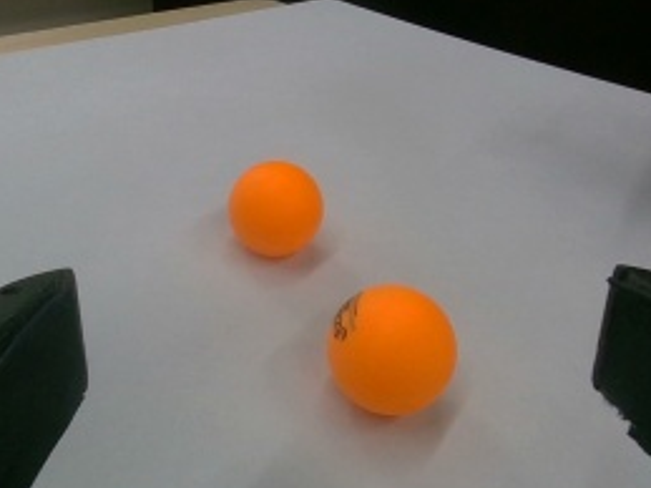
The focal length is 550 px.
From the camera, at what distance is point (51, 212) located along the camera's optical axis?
0.24 m

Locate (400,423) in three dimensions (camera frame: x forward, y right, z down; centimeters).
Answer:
(17.6, 2.4, 5.8)

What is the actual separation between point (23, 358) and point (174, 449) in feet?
0.33

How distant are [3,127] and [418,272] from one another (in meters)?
0.24

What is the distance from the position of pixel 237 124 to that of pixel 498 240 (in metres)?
0.17

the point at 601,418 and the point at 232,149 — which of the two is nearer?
the point at 601,418

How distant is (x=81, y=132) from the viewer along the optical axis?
0.30 m

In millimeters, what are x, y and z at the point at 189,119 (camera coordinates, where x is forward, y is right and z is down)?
(331, -84, -76)

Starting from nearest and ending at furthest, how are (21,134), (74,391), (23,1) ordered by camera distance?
(74,391) < (21,134) < (23,1)

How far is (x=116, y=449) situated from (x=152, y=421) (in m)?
0.01

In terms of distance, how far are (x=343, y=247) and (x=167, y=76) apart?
0.708ft

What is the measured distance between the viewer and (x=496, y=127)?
38.9cm

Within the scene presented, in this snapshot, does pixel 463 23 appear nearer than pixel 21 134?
No

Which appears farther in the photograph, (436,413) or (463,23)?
(463,23)

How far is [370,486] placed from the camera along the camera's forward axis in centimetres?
15.7

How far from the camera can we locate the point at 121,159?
0.28 m

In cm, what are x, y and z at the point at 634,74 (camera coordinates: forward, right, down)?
(80.0, 43.1, -23.8)

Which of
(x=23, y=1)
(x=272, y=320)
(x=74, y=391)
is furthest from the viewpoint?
(x=23, y=1)

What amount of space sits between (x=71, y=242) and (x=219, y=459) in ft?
0.39

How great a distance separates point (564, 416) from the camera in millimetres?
190

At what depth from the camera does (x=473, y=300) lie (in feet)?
0.76

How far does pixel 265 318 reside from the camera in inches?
8.04

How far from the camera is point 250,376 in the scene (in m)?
0.18
